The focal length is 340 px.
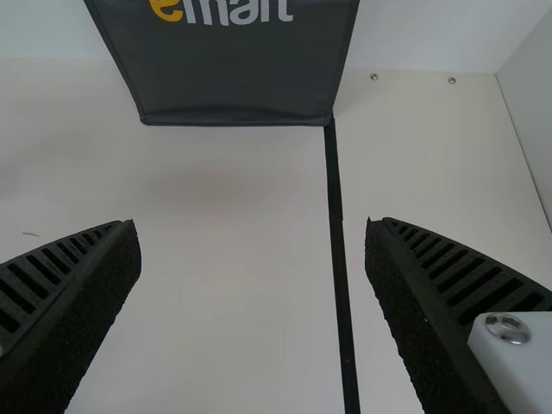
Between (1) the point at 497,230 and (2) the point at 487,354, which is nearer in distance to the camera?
(2) the point at 487,354

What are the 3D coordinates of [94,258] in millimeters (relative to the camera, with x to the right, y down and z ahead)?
(-48, 14, 89)

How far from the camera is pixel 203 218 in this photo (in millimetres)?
463

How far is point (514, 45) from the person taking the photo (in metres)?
0.552

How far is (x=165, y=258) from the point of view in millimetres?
437

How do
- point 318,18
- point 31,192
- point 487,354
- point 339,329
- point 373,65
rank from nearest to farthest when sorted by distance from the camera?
point 487,354
point 318,18
point 339,329
point 31,192
point 373,65

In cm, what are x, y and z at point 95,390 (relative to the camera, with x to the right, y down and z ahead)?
(-20.1, 20.3, 37.1)

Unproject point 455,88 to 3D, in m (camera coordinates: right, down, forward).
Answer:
(0.314, -0.207, 0.588)

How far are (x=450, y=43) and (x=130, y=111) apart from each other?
530mm

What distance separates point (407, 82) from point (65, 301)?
629mm

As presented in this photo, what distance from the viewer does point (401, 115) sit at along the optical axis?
55.7 cm

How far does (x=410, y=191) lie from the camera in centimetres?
49.6

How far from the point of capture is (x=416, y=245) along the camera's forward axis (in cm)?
9.8

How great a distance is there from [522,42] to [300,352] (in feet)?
1.943

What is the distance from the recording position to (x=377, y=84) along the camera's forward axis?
0.583m

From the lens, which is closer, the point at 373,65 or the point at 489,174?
the point at 489,174

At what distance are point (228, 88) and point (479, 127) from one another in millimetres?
413

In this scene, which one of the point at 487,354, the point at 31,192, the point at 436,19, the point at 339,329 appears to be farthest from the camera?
the point at 436,19

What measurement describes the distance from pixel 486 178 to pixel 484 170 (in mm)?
15

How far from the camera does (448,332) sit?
68mm

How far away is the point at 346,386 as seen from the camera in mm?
384

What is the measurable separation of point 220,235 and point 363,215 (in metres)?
0.200

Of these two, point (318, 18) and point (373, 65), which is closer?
point (318, 18)
